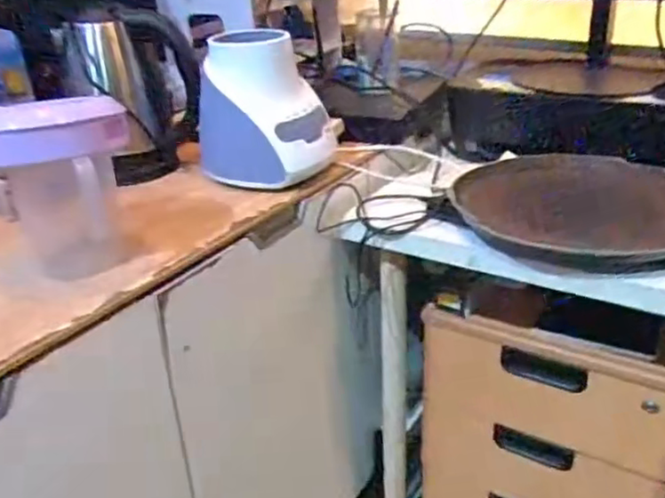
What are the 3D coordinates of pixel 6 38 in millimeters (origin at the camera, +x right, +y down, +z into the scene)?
(-426, -275, 836)

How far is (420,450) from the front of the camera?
117.4 centimetres

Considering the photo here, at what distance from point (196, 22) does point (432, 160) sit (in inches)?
18.01

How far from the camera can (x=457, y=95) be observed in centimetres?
104.9

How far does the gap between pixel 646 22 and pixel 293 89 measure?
0.619 metres

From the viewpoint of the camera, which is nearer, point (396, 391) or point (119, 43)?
point (119, 43)

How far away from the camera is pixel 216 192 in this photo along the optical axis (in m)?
0.852

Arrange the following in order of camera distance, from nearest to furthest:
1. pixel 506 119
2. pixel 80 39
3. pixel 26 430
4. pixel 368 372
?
pixel 26 430 < pixel 80 39 < pixel 506 119 < pixel 368 372

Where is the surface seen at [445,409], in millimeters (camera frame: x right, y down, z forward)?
(204, 288, 1148)

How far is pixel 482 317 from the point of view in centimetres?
101.1

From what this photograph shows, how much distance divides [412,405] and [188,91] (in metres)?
0.674

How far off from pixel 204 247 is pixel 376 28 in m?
0.608

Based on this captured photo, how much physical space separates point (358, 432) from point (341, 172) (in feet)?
1.657

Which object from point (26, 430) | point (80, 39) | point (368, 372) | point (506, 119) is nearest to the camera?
point (26, 430)

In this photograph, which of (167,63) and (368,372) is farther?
(368,372)

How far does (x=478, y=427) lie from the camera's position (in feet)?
3.722

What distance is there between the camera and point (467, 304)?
1015 mm

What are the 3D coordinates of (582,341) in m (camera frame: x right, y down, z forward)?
(0.371, 0.138, 0.946)

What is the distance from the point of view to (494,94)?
3.371ft

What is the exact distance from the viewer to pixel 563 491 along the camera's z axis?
3.533 ft

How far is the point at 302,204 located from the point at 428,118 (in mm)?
330

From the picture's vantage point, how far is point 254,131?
837 millimetres

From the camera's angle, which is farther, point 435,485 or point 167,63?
point 435,485
